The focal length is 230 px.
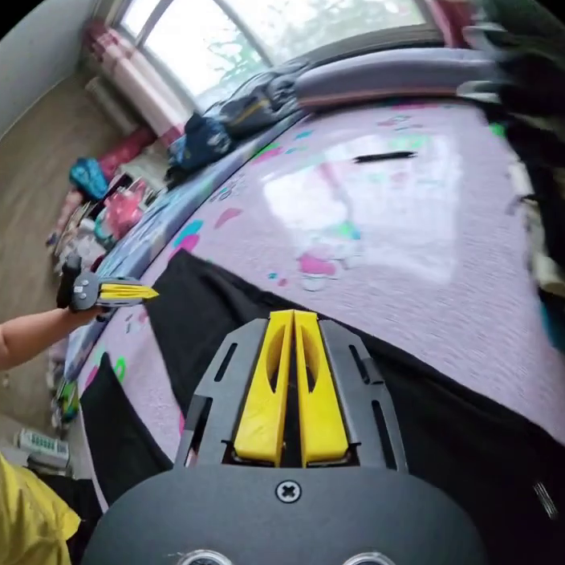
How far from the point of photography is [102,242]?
150.7 centimetres

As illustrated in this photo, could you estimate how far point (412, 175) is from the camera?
37.2 centimetres

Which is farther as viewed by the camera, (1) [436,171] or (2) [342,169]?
(2) [342,169]

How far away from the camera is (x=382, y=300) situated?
0.255 metres

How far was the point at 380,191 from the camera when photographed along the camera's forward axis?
38.3 centimetres

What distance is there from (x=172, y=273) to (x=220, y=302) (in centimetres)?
27.5

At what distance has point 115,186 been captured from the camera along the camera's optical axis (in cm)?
150.9

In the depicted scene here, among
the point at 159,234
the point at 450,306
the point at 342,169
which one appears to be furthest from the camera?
the point at 159,234

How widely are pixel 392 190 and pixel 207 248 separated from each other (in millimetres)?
444

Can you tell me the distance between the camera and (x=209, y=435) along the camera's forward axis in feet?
0.182

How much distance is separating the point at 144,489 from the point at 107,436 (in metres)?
0.543

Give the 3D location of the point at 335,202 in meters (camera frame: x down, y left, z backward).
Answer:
(-0.155, -0.101, -0.420)

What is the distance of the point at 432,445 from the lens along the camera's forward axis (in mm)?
136

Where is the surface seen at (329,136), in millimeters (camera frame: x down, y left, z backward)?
(-505, -156, -688)

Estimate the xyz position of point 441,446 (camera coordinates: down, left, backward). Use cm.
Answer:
(13.6, -14.0, -13.2)

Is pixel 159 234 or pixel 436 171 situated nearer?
pixel 436 171

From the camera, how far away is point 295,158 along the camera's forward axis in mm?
674

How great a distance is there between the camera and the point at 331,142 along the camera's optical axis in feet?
2.090

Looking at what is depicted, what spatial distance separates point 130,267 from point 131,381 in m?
0.472

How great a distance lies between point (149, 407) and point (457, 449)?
457mm

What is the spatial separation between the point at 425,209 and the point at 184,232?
0.713 meters

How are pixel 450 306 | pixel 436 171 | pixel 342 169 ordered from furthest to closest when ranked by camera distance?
1. pixel 342 169
2. pixel 436 171
3. pixel 450 306
